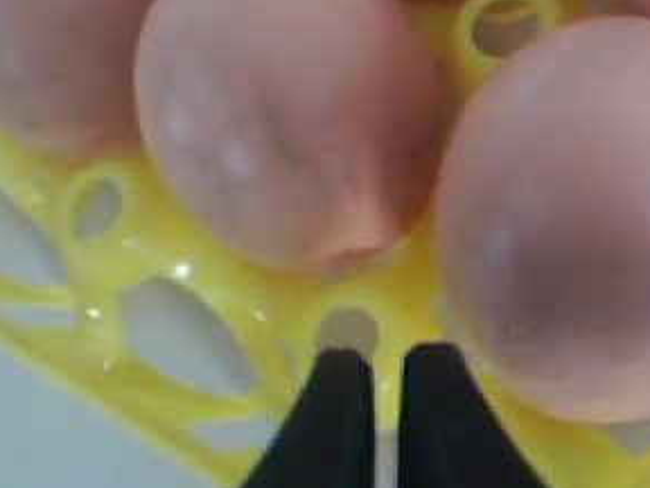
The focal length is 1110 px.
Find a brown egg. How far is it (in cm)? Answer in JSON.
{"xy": [290, 84], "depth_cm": 14.7}
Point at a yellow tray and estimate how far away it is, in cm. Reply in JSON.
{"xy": [64, 321], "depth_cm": 19.3}
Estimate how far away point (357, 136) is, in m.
0.150
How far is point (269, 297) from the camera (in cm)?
17.3
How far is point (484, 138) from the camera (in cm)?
13.7
